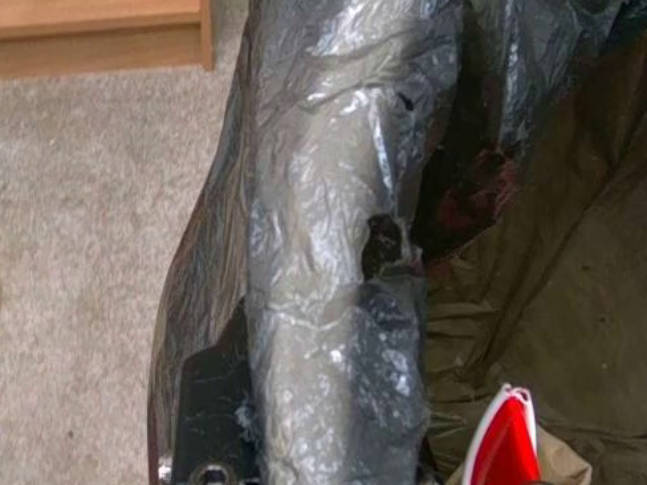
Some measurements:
1. For this image, is the spot at (72, 285) less than 31 centimetres away from the camera? True or false?
False.
2. When you look at this picture and think about how far things are from the camera, which would you say is nearer, the spot at (84, 104) or the spot at (27, 459)?
spot at (27, 459)
3. I want to know how far the spot at (84, 104) is from the spot at (37, 439). In centimeters, please. Leave out the unit.
38.5
4. How far do you reckon the spot at (104, 358) is from the spot at (90, 183) in centimeters? Leave out the unit.
20.0
5. What's the distance to the spot at (104, 358) from the camera position in centimeters? Leave out the unit.
61.5
6. Which of the two, the spot at (37, 439) or the spot at (90, 183), is further from the camera?
spot at (90, 183)
7. what's the real distance the spot at (114, 353) to the spot at (27, 459)
In centimeters, please. Leave out the unit.
11.2
